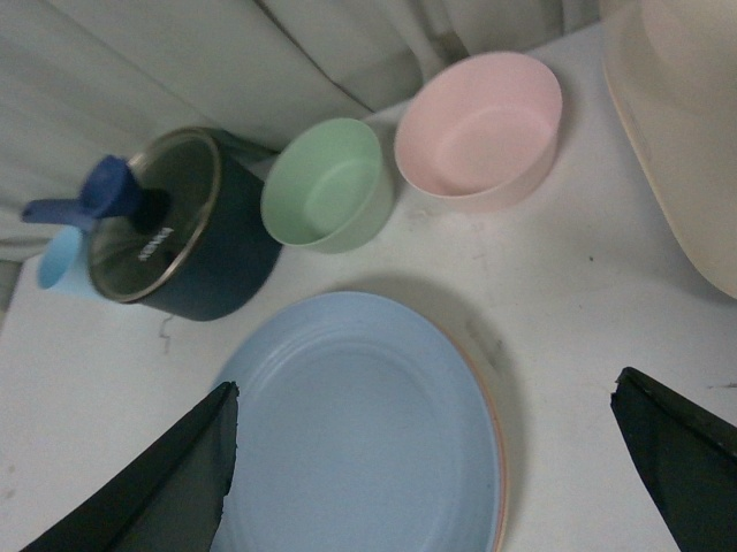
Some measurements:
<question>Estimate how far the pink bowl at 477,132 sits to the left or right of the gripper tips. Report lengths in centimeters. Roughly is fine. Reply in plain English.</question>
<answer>The lateral move that lines the hand up with the pink bowl at 477,132 is 8 centimeters to the right.</answer>
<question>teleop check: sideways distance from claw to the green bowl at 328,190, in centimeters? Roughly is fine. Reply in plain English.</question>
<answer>The sideways correction needed to align the end effector with the green bowl at 328,190 is 5 centimeters to the left.</answer>
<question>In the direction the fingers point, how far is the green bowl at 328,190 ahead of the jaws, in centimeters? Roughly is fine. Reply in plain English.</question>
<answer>Looking down the gripper's axis, the fingertips are behind the green bowl at 328,190 by 33 centimeters.</answer>
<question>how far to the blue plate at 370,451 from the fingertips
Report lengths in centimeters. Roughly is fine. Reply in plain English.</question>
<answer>Straight-line range from the fingertips to the blue plate at 370,451: 23 centimeters.</answer>
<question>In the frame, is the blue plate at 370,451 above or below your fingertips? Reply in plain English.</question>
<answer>In the frame, the blue plate at 370,451 is below the fingertips.</answer>
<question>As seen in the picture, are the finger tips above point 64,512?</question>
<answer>Yes.</answer>
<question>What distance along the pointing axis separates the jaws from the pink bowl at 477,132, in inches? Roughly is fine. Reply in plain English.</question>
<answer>Along the gripper's pointing direction, the pink bowl at 477,132 lies ahead of the fingertips by 11 inches.</answer>
